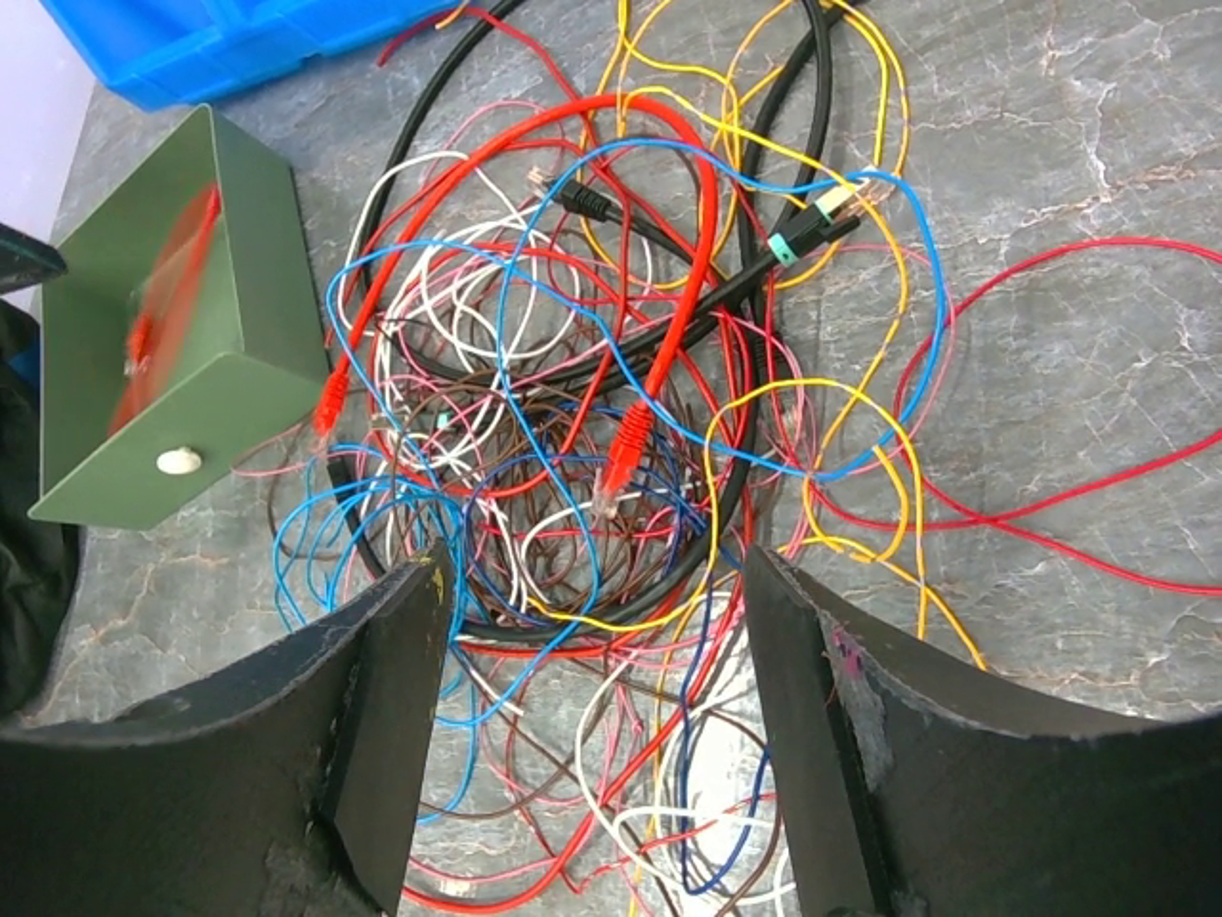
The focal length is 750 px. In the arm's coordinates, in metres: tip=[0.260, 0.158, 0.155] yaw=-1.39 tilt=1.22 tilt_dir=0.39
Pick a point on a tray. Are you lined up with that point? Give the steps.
Tray: pixel (191, 383)
Going straight down, the gripper lands at: (795, 617)
Gap right in the image: about -0.270 m
Gap up in the image: about 0.123 m
Image right, in the arm's axes = (cos(yaw), sin(yaw)) = (cos(-1.39), sin(-1.39)) = (0.180, -0.984)
Image up, in the arm's axes = (-sin(yaw), cos(yaw)) = (0.984, 0.180)
Move = gap right * image right + gap up * image up = -0.270 * (0.180, -0.984) + 0.123 * (0.984, 0.180) = (0.072, 0.288) m
Target = tip + move = (0.260, 0.158) + (0.072, 0.288) = (0.332, 0.446) m
Distance to move = sqrt(0.072^2 + 0.288^2) = 0.297 m
Lined up (within 0.02 m)? 0.297 >= 0.02, so no
